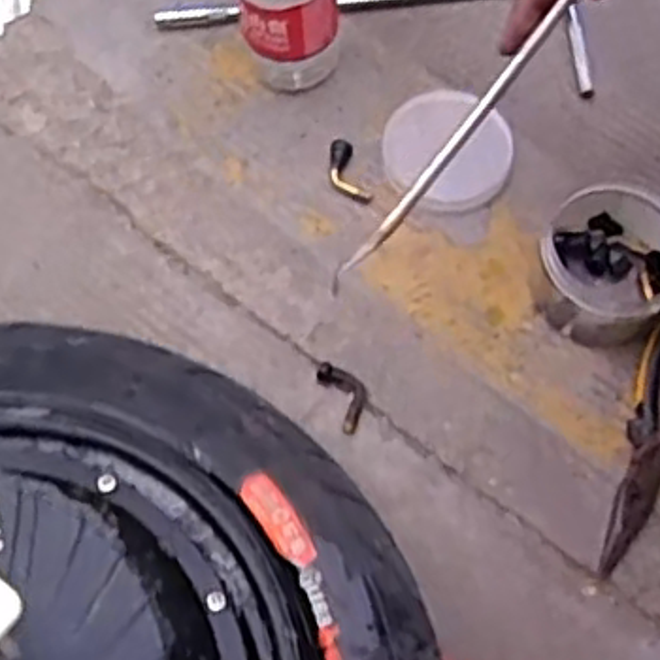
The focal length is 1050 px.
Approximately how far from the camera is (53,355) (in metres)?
0.46

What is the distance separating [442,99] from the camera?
680mm

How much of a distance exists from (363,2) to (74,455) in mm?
396

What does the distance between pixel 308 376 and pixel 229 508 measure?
202mm

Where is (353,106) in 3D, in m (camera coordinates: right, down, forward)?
(0.015, -0.146, 0.682)

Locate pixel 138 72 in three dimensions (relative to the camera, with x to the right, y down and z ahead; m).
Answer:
(-0.128, -0.173, 0.702)

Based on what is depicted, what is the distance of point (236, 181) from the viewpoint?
2.191 ft

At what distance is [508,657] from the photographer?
56.1 centimetres

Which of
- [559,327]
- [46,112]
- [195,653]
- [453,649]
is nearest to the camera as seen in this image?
[195,653]

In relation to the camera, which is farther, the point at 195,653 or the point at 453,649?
the point at 453,649

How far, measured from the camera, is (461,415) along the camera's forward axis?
23.95 inches

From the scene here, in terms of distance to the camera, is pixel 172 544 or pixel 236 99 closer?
pixel 172 544

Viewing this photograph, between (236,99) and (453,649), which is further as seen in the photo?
(236,99)

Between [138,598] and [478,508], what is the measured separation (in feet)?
0.85

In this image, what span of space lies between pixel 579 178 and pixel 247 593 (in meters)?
0.37

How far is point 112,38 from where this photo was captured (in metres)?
0.71

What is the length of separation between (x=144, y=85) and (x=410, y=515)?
33.4cm

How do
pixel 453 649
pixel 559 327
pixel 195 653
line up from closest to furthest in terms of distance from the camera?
pixel 195 653 < pixel 453 649 < pixel 559 327

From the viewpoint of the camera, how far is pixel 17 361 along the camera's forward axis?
1.506ft

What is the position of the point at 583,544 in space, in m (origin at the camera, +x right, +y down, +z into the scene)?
(0.140, 0.118, 0.582)

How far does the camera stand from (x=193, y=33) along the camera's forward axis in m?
0.71

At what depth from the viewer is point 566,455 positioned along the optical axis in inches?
23.55

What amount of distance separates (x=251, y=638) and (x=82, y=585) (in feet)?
0.23
